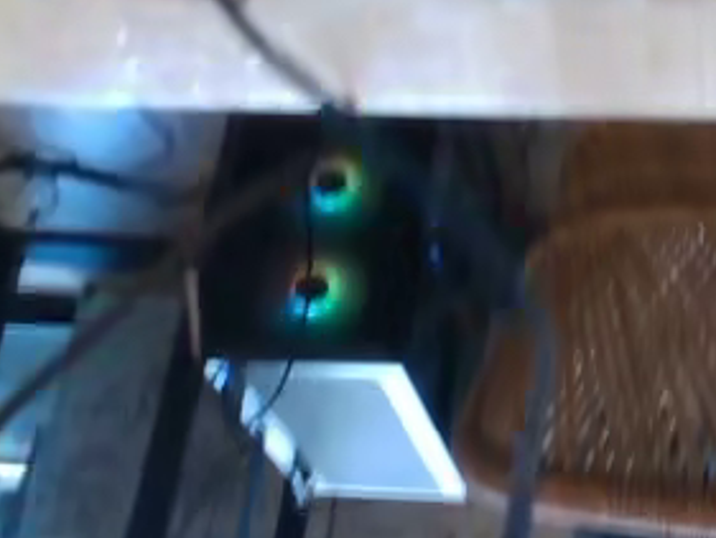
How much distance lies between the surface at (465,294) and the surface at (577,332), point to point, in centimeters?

They're about 49.8 cm apart.

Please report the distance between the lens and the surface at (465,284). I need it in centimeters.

Close to 204.4 cm.

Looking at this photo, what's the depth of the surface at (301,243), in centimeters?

It's roughly 179.7 cm from the lens.

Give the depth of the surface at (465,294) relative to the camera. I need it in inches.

It's roughly 80.6 in from the lens.

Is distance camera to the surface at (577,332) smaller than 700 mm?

Nope.

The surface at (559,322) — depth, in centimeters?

158.5 cm or so.

